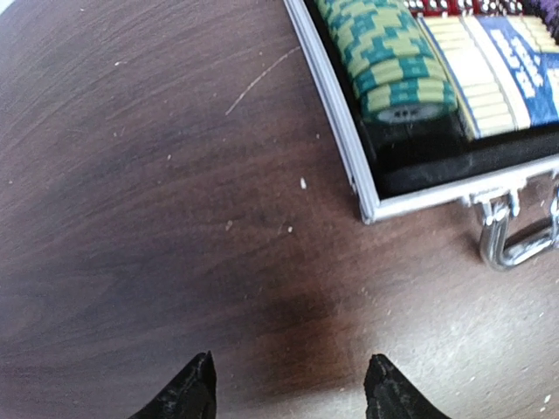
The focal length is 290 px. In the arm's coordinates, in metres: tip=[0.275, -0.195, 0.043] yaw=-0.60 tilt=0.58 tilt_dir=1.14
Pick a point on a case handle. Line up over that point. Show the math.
Case handle: at (534, 242)
Spot straight below the gripper: (297, 344)
Error right in the picture ≈ 0.120 m
Error up in the picture ≈ 0.044 m
Picture right, in the arm's axes = (cos(yaw), sin(yaw)) = (cos(-0.60), sin(-0.60)) = (0.825, -0.565)
Picture up, in the arm's axes = (-sin(yaw), cos(yaw)) = (0.565, 0.825)
Move = error right * picture right + error up * picture up = 0.120 * (0.825, -0.565) + 0.044 * (0.565, 0.825) = (0.124, -0.031) m
Goal = tip + move = (0.275, -0.195) + (0.124, -0.031) = (0.399, -0.226) m
Distance to move = sqrt(0.124^2 + (-0.031)^2) = 0.128 m
Already lined up (within 0.02 m)? 0.128 >= 0.02, so no
